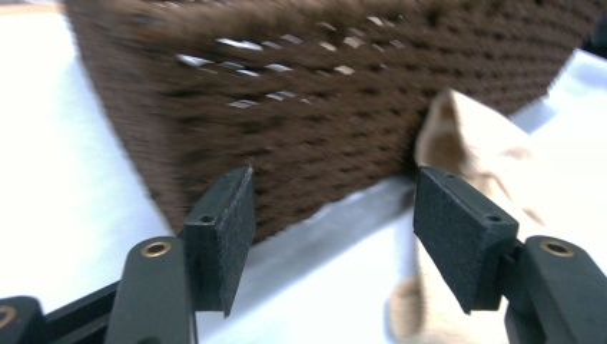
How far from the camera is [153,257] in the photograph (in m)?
0.06

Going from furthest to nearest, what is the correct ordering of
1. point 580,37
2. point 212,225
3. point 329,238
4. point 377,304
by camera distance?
point 580,37 > point 329,238 > point 377,304 > point 212,225

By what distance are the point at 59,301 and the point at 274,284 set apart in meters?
0.10

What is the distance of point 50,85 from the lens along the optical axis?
0.821ft

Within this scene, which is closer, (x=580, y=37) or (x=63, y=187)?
(x=63, y=187)

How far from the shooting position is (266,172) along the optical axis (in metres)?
0.13

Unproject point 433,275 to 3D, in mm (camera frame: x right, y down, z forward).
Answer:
(65, 52, 157)

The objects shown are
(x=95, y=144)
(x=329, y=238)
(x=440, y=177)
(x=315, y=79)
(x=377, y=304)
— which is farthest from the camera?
(x=95, y=144)

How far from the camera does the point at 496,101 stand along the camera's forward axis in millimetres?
245

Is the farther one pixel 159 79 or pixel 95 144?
pixel 95 144

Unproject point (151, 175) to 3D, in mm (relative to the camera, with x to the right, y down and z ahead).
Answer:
(-74, 2, 149)

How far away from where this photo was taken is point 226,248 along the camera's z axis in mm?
73

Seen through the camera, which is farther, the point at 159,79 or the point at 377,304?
the point at 377,304

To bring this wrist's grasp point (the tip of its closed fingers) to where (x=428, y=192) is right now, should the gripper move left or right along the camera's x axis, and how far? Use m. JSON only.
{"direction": "right", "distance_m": 0.028}

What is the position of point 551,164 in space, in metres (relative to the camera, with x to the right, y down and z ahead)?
(0.196, -0.006, 0.243)

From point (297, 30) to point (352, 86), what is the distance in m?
0.04

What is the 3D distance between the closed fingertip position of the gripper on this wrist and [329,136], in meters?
0.04

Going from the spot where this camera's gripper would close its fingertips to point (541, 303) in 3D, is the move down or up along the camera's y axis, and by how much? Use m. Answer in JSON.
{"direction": "down", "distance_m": 0.021}

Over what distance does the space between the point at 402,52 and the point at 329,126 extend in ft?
0.15

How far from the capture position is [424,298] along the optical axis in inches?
5.93

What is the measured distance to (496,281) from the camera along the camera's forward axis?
0.07m

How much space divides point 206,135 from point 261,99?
22mm

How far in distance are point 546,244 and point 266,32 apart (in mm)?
88

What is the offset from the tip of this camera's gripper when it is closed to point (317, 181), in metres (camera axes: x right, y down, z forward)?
(-0.003, 0.003, 0.052)

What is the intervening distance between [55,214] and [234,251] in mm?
151

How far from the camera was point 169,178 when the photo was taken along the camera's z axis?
114 millimetres

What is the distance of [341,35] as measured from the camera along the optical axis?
10.9 cm
